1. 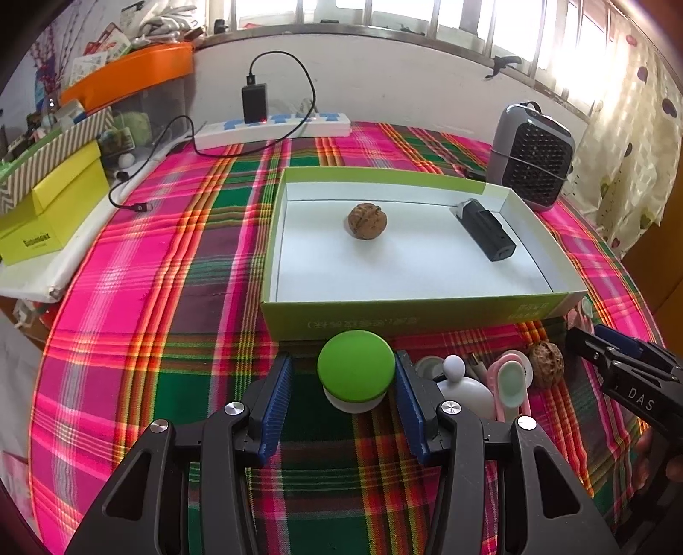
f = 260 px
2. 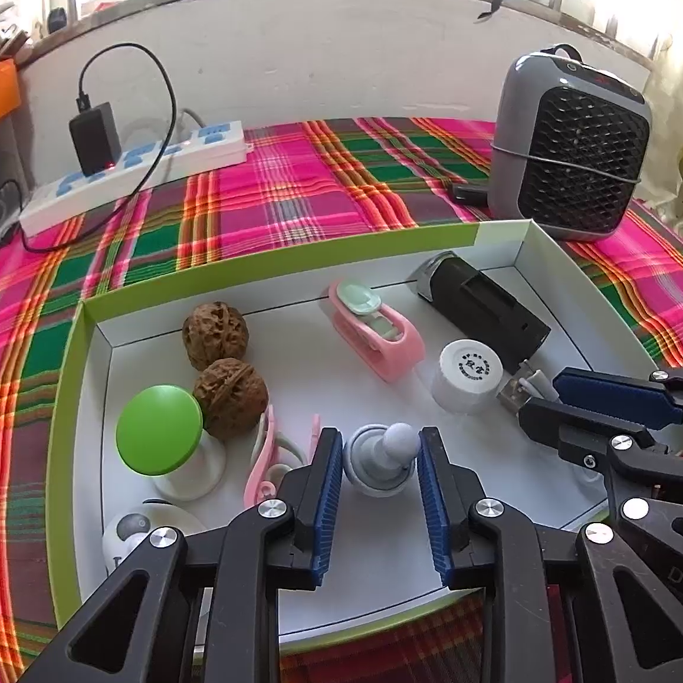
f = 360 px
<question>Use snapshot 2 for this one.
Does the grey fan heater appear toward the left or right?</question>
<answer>Right</answer>
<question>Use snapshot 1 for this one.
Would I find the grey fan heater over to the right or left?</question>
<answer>Right</answer>
